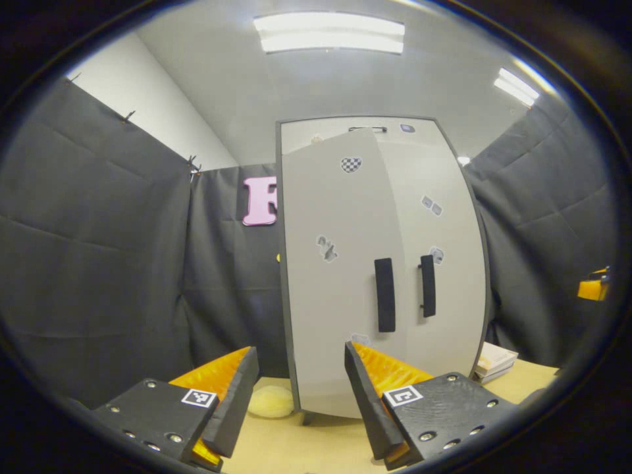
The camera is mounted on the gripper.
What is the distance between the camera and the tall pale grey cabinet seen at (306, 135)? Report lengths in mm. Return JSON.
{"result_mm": 591}
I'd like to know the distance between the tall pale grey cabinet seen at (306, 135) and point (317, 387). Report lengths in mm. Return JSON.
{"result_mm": 820}
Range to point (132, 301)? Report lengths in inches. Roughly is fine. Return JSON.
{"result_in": 23}
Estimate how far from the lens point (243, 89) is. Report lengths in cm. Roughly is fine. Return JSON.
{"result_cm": 166}
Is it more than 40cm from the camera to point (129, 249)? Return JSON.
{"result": true}
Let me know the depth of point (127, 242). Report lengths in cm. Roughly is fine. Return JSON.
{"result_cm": 64}
